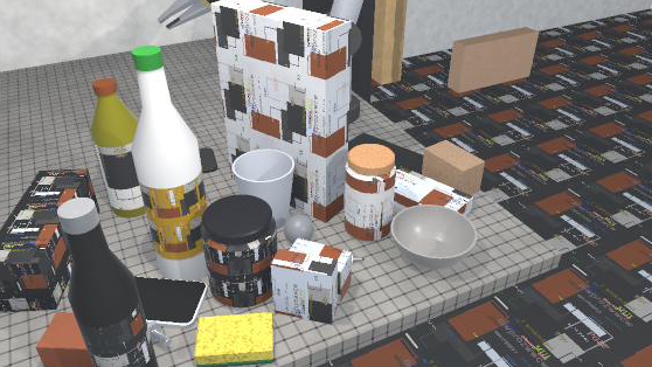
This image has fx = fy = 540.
Between the jar @ <240, 249> and the bowl @ <432, 236>, the more distant from the lens is the bowl.
Between the bottle @ <108, 307> and pixel <303, 227>, the one that lies farther from the camera is pixel <303, 227>.
The range from the camera to the box @ <34, 246> is 64.3 cm.
The distance between the lens and pixel <254, 278> is 63.8 cm.
In the real scene, the bottle @ <108, 307> and the jar @ <240, 249> are separated by 16.5 cm, point to point.
As the crow flies, the box @ <34, 246> to pixel <186, 220> is 18.4 cm.
The 3D distance between pixel <319, 179> and the bowl @ <432, 236> comes to 18.0 cm.
The actual distance between pixel <303, 227> and pixel <254, 278> is close to 12.6 cm.
